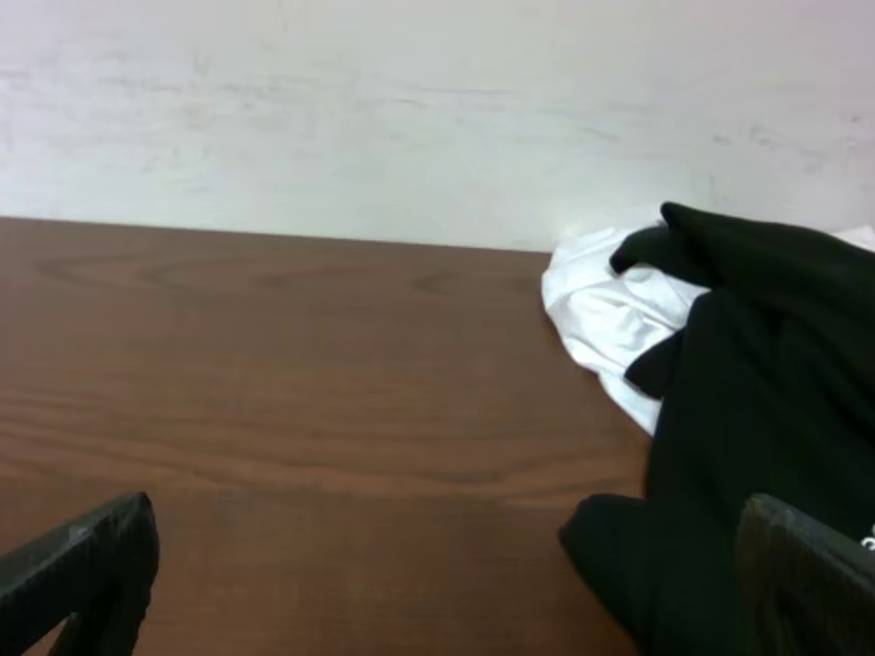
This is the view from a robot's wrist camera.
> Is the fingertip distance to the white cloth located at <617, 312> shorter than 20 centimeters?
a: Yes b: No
b
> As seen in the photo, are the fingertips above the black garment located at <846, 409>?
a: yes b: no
b
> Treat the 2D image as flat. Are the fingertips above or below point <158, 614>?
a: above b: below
a
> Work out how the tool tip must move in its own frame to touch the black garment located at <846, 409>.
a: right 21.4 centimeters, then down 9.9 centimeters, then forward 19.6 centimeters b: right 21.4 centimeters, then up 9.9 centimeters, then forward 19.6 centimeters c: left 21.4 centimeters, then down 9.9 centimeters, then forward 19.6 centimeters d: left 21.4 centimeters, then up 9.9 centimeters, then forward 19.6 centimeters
a
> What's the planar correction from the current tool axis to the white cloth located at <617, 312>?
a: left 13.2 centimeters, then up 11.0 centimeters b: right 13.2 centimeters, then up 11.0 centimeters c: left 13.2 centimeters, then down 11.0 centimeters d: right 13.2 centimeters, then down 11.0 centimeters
d
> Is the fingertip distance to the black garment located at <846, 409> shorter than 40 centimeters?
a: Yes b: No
a
